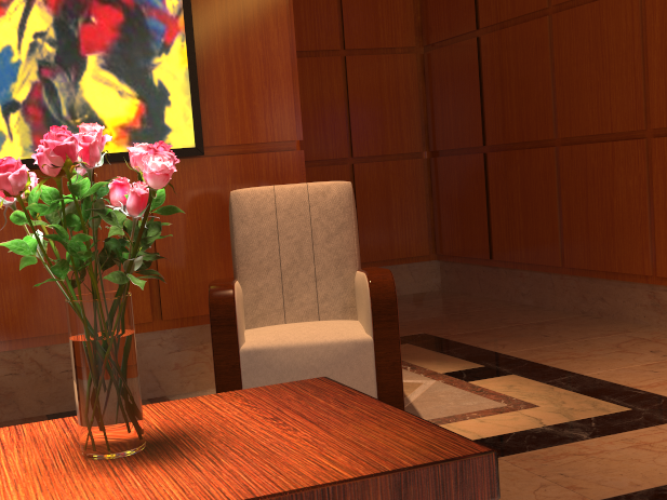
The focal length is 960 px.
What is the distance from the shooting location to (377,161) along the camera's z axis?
24.1 feet

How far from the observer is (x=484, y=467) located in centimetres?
158

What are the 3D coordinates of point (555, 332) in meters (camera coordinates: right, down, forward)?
(1.25, 0.47, 5.50)

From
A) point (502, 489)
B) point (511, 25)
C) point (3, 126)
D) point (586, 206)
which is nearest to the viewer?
point (502, 489)

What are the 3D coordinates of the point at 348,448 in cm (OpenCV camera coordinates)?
(3, 34, 165)

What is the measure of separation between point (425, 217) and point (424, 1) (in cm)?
163

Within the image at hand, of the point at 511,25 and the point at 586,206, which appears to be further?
the point at 511,25

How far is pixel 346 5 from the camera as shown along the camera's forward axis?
7.15m

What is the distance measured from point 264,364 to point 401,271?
3863 millimetres

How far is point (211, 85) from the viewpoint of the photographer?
4522 mm

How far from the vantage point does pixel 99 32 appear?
4.24 meters

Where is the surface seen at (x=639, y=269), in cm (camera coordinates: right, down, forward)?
(170, 11, 547)

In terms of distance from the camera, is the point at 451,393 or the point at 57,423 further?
the point at 451,393

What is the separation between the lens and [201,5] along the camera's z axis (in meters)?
4.48

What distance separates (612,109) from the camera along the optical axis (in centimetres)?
554

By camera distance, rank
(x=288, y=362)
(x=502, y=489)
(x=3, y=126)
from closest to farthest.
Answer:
1. (x=502, y=489)
2. (x=288, y=362)
3. (x=3, y=126)

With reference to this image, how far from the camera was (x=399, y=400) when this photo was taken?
3.78 metres

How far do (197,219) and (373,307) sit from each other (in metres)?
1.18

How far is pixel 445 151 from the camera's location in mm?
7302

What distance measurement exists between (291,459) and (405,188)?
19.4ft

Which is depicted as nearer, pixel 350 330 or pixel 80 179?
pixel 80 179

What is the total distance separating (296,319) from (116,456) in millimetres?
2442

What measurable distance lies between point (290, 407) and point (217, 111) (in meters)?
2.79
